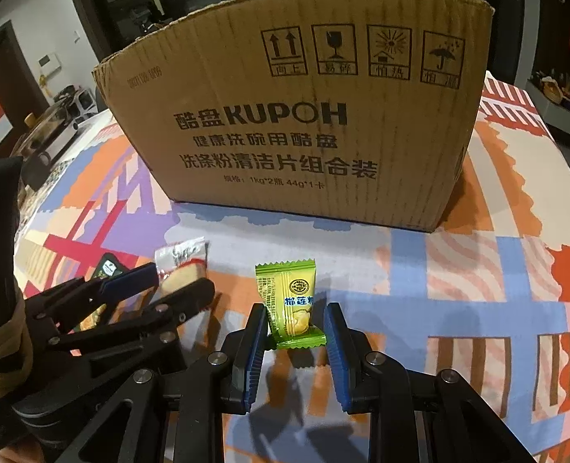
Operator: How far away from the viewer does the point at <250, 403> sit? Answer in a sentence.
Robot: The point at <250, 403> appears at a camera distance of 66 millimeters.
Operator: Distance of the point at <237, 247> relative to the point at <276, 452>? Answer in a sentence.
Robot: The Euclidean distance from the point at <276, 452> to the point at <237, 247> measures 143 millimeters.
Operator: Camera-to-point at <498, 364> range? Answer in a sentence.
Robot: The photo places the point at <498, 364> at a depth of 96 millimeters.
